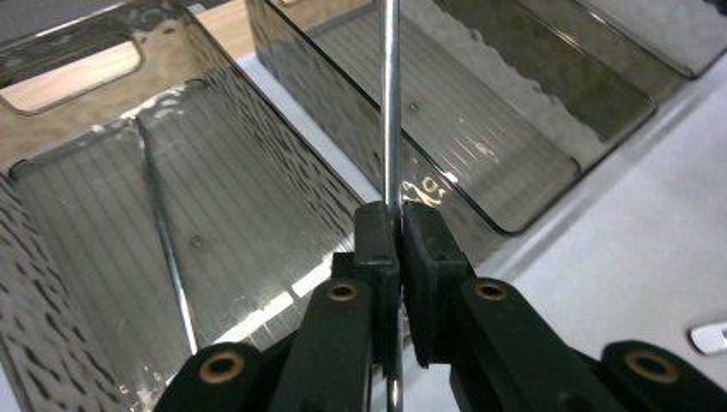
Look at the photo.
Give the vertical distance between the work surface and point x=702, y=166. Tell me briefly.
Its height is 0.00m.
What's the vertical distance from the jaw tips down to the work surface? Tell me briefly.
The drop is 0.13m.
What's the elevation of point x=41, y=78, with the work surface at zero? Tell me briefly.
It's 0.05m up.
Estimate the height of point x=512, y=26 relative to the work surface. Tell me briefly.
Its height is 0.06m.
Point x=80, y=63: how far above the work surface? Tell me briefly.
It's 0.05m up.
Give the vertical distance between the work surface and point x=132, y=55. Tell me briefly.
Its height is 0.04m.
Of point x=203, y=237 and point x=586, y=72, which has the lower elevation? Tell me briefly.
Point x=203, y=237 is lower.
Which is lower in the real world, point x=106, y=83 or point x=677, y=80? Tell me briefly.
Point x=106, y=83 is lower.
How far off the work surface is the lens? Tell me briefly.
The camera is at 0.24m.
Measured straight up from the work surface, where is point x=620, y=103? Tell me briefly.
Its height is 0.06m.
